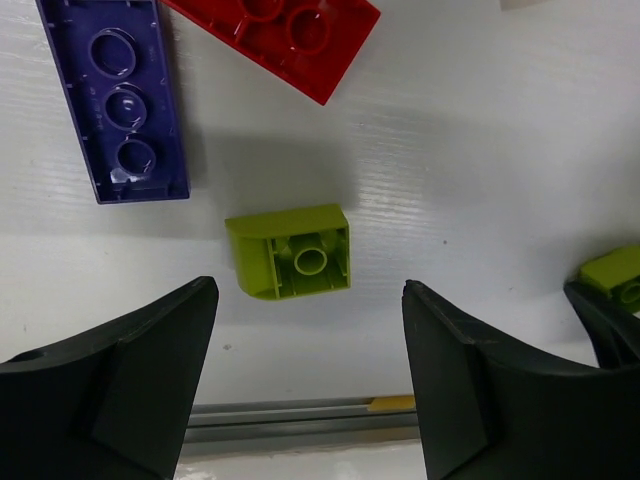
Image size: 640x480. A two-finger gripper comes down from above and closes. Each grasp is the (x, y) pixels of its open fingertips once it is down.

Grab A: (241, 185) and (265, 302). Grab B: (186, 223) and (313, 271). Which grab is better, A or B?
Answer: A

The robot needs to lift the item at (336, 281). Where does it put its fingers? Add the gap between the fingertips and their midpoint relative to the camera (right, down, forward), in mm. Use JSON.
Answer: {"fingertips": [[277, 175], [301, 298]], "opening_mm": 63, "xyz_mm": [-12, 0, 168]}

